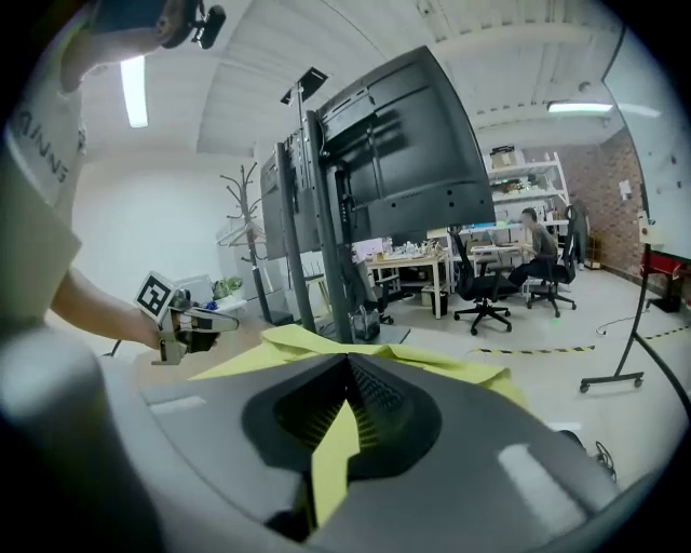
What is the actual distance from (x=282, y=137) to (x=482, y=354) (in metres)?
3.692

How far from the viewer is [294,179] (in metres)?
0.631

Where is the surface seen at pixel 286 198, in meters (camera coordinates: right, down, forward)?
(-0.240, -0.308, 0.601)

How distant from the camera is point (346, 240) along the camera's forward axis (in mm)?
565

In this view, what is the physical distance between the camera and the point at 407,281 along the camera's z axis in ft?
10.117

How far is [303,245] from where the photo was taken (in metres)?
0.705

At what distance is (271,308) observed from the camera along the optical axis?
1729 millimetres

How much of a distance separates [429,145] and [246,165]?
2804 mm

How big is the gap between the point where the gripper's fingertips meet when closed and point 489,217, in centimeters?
46.1

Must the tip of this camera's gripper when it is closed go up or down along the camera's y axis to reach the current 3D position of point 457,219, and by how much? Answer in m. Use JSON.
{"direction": "up", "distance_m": 0.187}

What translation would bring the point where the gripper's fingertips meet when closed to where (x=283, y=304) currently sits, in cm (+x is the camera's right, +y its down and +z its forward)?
(-73.5, 29.7, 173.5)

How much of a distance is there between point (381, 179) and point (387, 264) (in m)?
1.748

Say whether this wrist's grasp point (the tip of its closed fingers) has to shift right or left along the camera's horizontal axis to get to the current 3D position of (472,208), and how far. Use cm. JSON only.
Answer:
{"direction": "right", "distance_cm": 31.3}

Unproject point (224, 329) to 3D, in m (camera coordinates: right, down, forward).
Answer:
(-0.218, 0.099, 0.243)

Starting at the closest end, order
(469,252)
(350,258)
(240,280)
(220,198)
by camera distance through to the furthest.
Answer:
(240,280) < (350,258) < (220,198) < (469,252)

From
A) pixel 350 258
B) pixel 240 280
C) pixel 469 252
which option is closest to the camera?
pixel 240 280

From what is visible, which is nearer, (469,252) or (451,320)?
(451,320)

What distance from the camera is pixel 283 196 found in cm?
59.7

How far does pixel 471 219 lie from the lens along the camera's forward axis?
12.93 inches

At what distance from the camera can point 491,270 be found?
1.155m

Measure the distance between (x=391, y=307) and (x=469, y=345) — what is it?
134.9 centimetres

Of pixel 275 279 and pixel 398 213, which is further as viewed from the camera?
pixel 275 279

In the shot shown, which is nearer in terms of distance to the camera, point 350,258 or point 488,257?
point 350,258

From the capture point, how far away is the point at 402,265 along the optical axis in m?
1.943

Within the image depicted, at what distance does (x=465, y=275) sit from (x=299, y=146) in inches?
64.87

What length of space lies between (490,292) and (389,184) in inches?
57.13

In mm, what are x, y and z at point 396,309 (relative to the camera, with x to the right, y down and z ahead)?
(758, 522, 2345)
